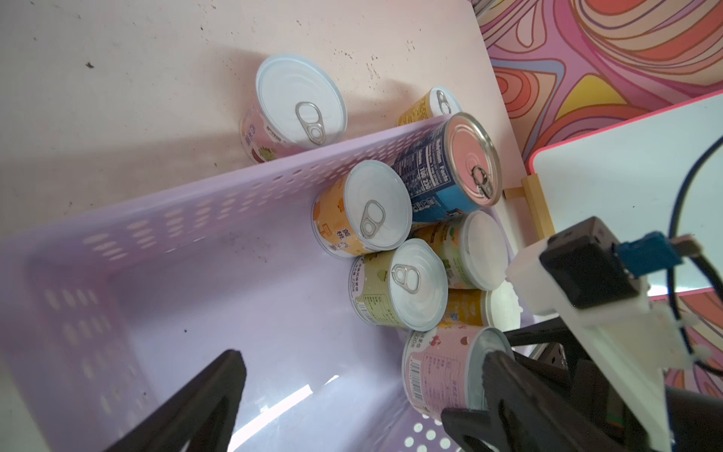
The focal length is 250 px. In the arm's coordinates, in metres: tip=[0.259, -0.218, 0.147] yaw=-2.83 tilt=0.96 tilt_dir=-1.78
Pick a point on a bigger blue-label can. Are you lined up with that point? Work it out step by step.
Bigger blue-label can: at (453, 182)
Where the gripper would land if lowered straight down: (265, 337)
Gap right in the image: about 0.108 m
Gap up in the image: about 0.111 m
Image right, in the arm's axes = (cos(yaw), sin(yaw)) = (cos(-2.83), sin(-2.83)) = (-0.952, -0.307)
Image up, in the arm's axes = (-sin(yaw), cos(yaw)) = (0.307, -0.952)
Move = gap right * image right + gap up * image up = 0.108 * (-0.952, -0.307) + 0.111 * (0.307, -0.952) = (-0.069, -0.139) m
New position = tip + move = (0.259, -0.218) + (-0.069, -0.139) = (0.190, -0.357) m
Distance to move = sqrt((-0.069)^2 + (-0.139)^2) = 0.155 m
Lined up (within 0.02 m)? 0.155 >= 0.02, so no
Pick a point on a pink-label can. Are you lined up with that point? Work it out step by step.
Pink-label can: at (445, 353)
Where the gripper would land if lowered straight down: (265, 337)
Gap right in the image: about 0.120 m
Gap up in the image: about -0.012 m
Image right, in the arm's axes = (cos(yaw), sin(yaw)) = (cos(-2.83), sin(-2.83)) = (-0.952, -0.307)
Image up, in the arm's axes = (-sin(yaw), cos(yaw)) = (0.307, -0.952)
Move = gap right * image right + gap up * image up = 0.120 * (-0.952, -0.307) + (-0.012) * (0.307, -0.952) = (-0.118, -0.025) m
New position = tip + move = (0.259, -0.218) + (-0.118, -0.025) = (0.141, -0.243) m
Distance to move = sqrt((-0.118)^2 + (-0.025)^2) = 0.121 m
Lined up (within 0.02 m)? 0.121 >= 0.02, so no
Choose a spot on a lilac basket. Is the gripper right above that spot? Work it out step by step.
Lilac basket: at (184, 274)
Where the gripper would land if lowered straight down: (265, 337)
Gap right in the image: about -0.060 m
Gap up in the image: about 0.041 m
Image right, in the arm's axes = (cos(yaw), sin(yaw)) = (cos(-2.83), sin(-2.83)) = (-0.952, -0.307)
Image up, in the arm's axes = (-sin(yaw), cos(yaw)) = (0.307, -0.952)
Move = gap right * image right + gap up * image up = -0.060 * (-0.952, -0.307) + 0.041 * (0.307, -0.952) = (0.070, -0.021) m
New position = tip + move = (0.259, -0.218) + (0.070, -0.021) = (0.329, -0.239) m
Distance to move = sqrt(0.070^2 + (-0.021)^2) = 0.073 m
Lined up (within 0.02 m)? 0.073 >= 0.02, so no
